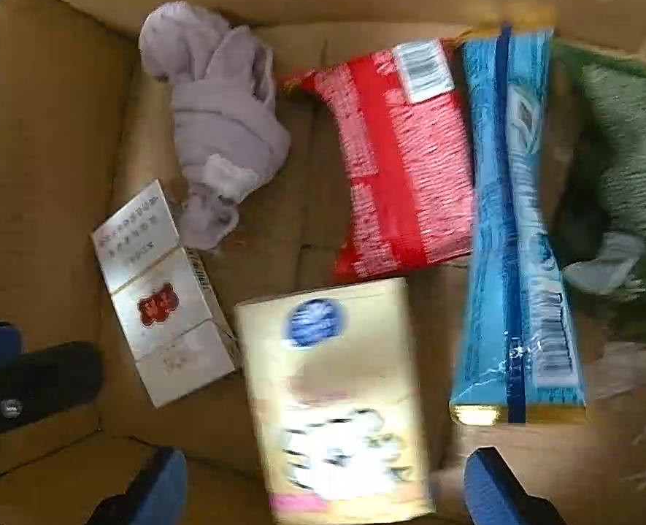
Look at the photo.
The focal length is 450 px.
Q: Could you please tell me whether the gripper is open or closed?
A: The gripper is open, with its fingers spread apart.
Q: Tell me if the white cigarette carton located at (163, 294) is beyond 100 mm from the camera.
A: Yes
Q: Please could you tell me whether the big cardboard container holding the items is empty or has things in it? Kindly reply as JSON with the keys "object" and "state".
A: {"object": "cardboard container", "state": "has things in it"}
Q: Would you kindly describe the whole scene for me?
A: The camera looks down into a brown cardboard box holding several items, including a lilac cloth bundle, a white carton and a cream pack with a striped cartoon animal on it. There are also a red packet, a long blue packet and something dark green at the right edge. Black and blue gripper fingers reach in from the left and bottom of the view.
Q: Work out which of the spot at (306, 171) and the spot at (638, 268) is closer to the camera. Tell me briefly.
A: It's the spot at (638, 268).
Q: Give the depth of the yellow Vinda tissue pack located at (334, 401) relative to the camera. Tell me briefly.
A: 147 mm or so.
